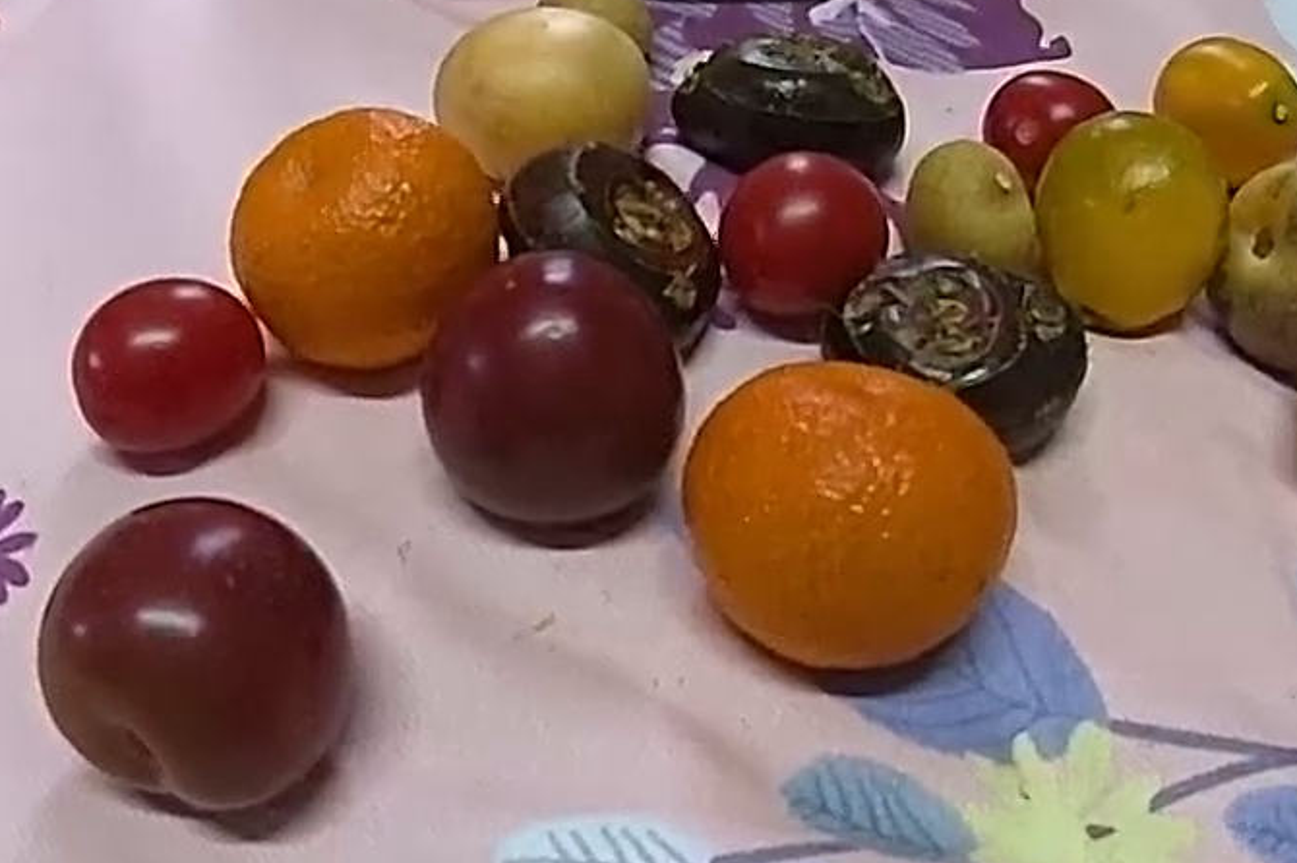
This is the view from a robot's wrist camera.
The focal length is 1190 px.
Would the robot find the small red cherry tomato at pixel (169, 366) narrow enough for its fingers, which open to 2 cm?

No

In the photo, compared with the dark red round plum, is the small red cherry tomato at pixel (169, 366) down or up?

Up

